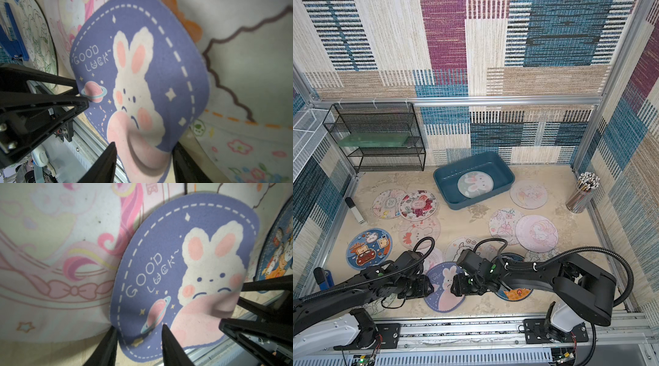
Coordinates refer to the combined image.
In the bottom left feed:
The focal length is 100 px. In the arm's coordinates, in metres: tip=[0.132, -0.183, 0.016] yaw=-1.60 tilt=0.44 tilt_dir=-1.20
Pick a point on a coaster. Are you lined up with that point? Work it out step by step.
Coaster: pixel (174, 262)
Where the gripper would land: (142, 328)
Error right in the picture ≈ 0.029 m
Error up in the picture ≈ 0.057 m
Picture right, in the arm's axes = (cos(yaw), sin(yaw)) = (cos(-1.60), sin(-1.60)) = (-0.029, -1.000)
Picture up, in the arm's axes = (-sin(yaw), cos(yaw)) = (1.000, -0.029)
Move = error right × picture right + error up × picture up = 0.029 × (-0.029, -1.000) + 0.057 × (1.000, -0.029) = (0.056, -0.031) m
New position = tip + move = (0.132, -0.183) + (0.056, -0.031) = (0.188, -0.214) m
Distance to move = √(0.056² + (-0.031)²) = 0.064 m
Lined up (within 0.02 m)? 0.064 ≥ 0.02, so no
